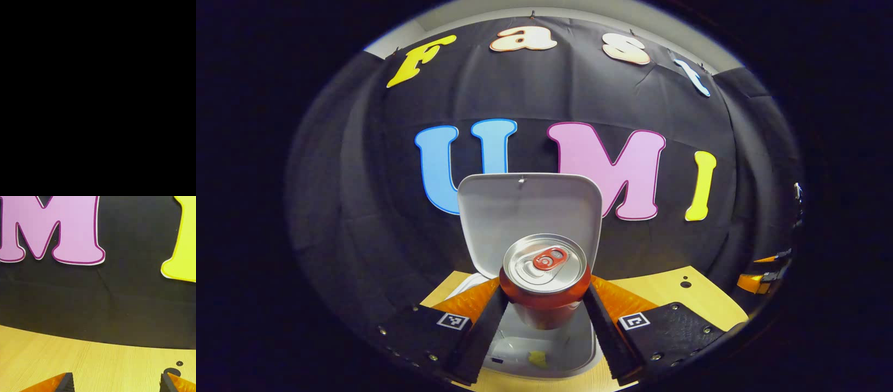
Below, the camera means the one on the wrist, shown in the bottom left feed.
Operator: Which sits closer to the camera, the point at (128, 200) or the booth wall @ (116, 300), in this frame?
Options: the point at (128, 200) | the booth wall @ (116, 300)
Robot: the point at (128, 200)
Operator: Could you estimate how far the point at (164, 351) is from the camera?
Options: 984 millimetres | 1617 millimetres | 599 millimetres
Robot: 599 millimetres
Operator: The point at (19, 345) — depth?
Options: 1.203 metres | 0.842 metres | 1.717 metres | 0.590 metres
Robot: 0.590 metres
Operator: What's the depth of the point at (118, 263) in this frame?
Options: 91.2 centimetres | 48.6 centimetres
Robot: 48.6 centimetres
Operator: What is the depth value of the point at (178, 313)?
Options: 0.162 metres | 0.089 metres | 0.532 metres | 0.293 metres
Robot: 0.532 metres
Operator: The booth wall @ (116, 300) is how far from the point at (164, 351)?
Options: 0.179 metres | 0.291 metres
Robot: 0.291 metres
